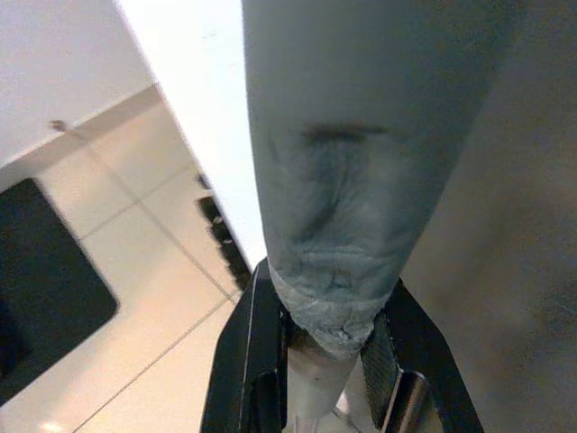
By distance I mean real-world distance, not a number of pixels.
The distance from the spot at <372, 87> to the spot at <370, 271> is 1.3 inches.
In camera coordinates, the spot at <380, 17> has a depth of 2.3 inches.
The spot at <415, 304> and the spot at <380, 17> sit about 2.1 inches from each other.
